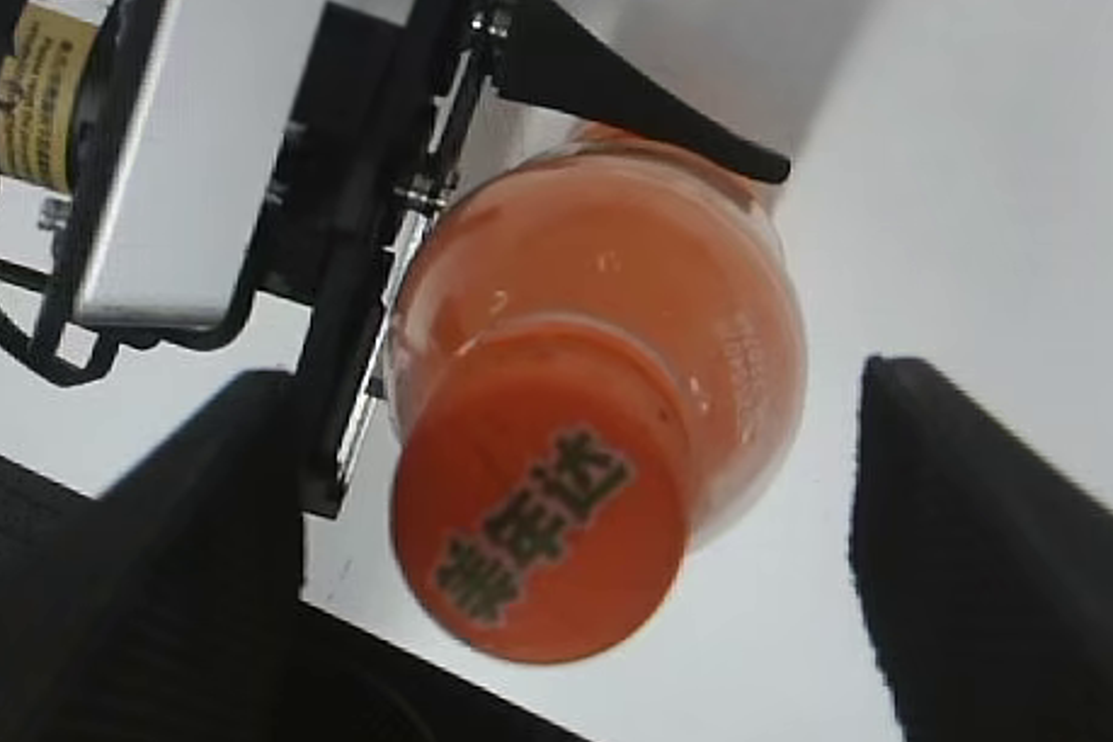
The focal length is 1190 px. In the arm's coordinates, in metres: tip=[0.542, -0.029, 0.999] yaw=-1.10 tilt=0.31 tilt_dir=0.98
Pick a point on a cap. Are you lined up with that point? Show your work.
Cap: at (541, 517)
Spot straight below the gripper: (581, 454)
Offset right in the image ≈ -0.001 m
Offset up in the image ≈ -0.003 m
Image right, in the arm's axes = (cos(yaw), sin(yaw)) = (cos(-1.10), sin(-1.10)) = (0.454, -0.891)
Image up, in the arm's axes = (-sin(yaw), cos(yaw)) = (0.891, 0.454)
Move = offset right · image right + offset up · image up = -0.001 · (0.454, -0.891) + (-0.003) · (0.891, 0.454) = (-0.003, 0.000) m
Target = tip + move = (0.542, -0.029) + (-0.003, 0.000) = (0.539, -0.029) m
Length of the move = √((-0.003)² + 0.000²) = 0.003 m
Lined up (within 0.02 m)? 0.003 < 0.02, so yes
